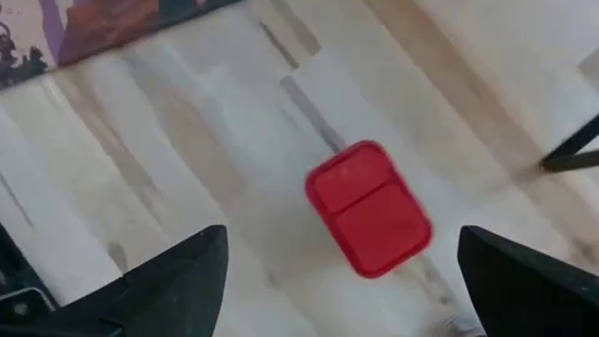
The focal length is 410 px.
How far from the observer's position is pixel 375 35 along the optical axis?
0.989 ft

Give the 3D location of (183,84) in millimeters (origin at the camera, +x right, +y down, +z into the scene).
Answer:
(-87, -63, 309)

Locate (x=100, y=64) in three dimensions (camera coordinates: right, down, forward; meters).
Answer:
(-0.152, -0.079, 0.314)

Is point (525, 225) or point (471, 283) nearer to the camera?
point (471, 283)

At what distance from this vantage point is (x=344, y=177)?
214 millimetres

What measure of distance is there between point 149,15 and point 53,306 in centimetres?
22.4

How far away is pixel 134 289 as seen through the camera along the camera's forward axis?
0.226 ft

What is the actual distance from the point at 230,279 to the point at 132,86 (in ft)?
0.535

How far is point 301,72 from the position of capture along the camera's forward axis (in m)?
0.303

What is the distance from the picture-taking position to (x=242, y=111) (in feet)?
0.998

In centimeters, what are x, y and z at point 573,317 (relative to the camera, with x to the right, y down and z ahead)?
(4.5, 2.5, 6.6)

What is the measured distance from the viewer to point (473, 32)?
0.297 meters

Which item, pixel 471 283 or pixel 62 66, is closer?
pixel 471 283

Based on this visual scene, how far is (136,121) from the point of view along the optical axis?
1.014 feet

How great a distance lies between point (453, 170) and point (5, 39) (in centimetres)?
35.2

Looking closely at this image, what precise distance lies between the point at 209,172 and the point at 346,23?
151 millimetres

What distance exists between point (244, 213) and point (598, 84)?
272mm

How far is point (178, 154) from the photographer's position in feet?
1.001

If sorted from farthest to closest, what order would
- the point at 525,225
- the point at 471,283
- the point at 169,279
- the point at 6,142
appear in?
1. the point at 6,142
2. the point at 525,225
3. the point at 471,283
4. the point at 169,279

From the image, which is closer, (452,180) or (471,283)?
(471,283)

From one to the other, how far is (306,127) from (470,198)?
0.128 metres

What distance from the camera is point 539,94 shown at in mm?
291

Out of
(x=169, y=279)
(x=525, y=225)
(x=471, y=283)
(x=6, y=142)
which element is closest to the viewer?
(x=169, y=279)
